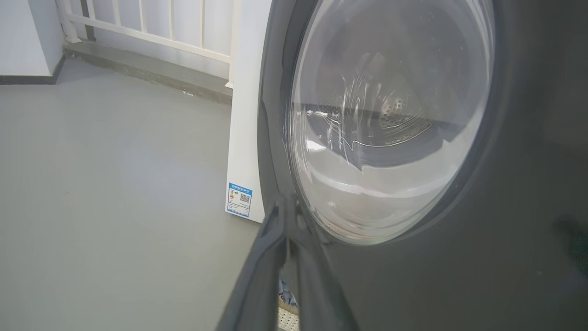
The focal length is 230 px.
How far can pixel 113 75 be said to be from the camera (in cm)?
121.0

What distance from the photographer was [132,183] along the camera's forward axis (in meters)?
0.668

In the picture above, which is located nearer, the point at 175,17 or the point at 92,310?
the point at 92,310

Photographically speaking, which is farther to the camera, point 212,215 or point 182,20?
point 182,20

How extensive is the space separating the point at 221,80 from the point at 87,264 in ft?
3.625

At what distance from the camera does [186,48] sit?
1.227 meters

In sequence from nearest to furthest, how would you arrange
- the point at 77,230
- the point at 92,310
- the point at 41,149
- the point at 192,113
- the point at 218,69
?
the point at 92,310
the point at 77,230
the point at 41,149
the point at 192,113
the point at 218,69

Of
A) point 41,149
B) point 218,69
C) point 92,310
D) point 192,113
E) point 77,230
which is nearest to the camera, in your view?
point 92,310

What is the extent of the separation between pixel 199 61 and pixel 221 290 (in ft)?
4.152

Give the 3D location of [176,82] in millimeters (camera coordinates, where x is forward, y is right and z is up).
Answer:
(1200, -619, 417)

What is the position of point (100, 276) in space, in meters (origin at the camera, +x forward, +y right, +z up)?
(0.453, -0.397, -0.240)

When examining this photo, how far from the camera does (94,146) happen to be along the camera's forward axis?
74.4cm

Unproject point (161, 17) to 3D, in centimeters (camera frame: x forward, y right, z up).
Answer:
(115.6, -68.7, 74.7)

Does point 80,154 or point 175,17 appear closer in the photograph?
point 80,154

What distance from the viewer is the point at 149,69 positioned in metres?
1.217

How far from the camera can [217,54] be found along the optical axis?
1227 millimetres

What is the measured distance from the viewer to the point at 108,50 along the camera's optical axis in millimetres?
1288

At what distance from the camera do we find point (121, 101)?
1010 millimetres

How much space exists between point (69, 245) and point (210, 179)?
0.377m

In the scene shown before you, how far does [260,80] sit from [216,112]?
2.643ft

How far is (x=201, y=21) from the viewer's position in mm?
1140

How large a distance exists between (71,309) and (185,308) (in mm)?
203

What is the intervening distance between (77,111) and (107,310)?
83.6cm
